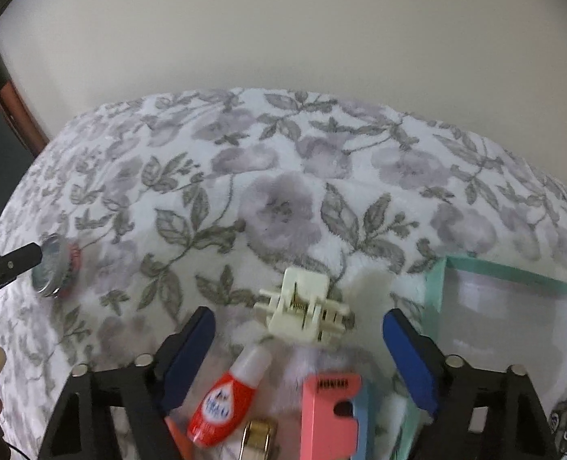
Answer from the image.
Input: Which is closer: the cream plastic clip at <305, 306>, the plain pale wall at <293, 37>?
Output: Looks like the cream plastic clip.
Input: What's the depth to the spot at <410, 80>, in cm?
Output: Around 23.5 cm.
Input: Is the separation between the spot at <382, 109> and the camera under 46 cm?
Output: yes
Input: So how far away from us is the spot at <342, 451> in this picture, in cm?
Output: 9.2 cm, roughly.
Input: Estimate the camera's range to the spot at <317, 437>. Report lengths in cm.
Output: That's 9.8 cm.
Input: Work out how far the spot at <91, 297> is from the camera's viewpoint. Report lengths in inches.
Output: About 7.0 in.
